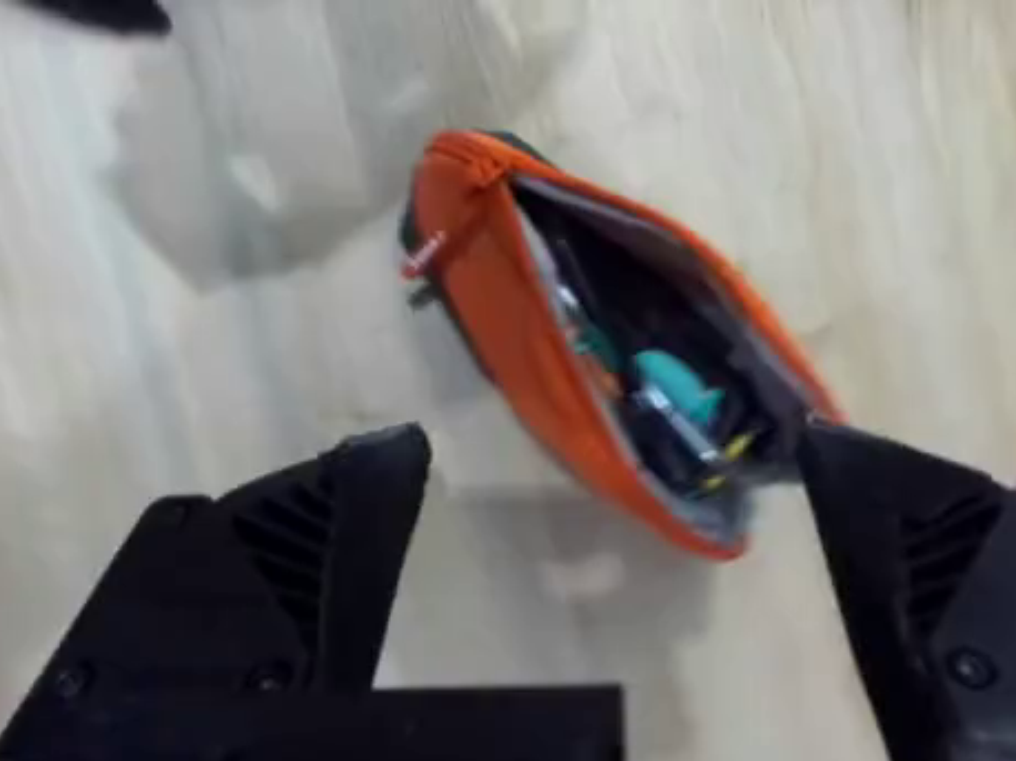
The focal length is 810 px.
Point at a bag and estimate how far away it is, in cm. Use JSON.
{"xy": [633, 347], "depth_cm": 39.0}
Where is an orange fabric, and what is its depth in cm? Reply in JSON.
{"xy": [480, 262], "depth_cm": 33.9}
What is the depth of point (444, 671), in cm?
39.2
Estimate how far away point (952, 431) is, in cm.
46.5
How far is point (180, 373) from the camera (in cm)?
36.8
